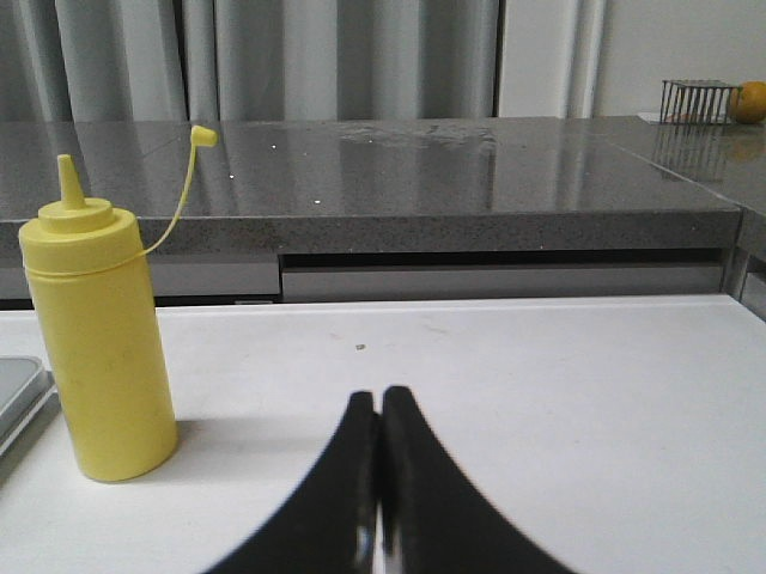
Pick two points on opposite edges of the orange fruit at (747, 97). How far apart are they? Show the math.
Real size ~ 6.7 cm
Edge pixels: (747, 81), (747, 122)
Size in pixels = 122 - 81 = 41 px
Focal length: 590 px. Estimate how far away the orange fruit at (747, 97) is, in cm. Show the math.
Distance from the camera = focal length * real size / size in pixels = 590 * 6.7 / 41 = 96.4 cm
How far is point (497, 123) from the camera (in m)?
1.071
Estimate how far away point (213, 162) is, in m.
0.801
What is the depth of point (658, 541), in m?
0.328
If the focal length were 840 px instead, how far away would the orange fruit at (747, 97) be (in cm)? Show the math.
Distance from the camera = focal length * real size / size in pixels = 840 * 6.7 / 41 = 137.3 cm
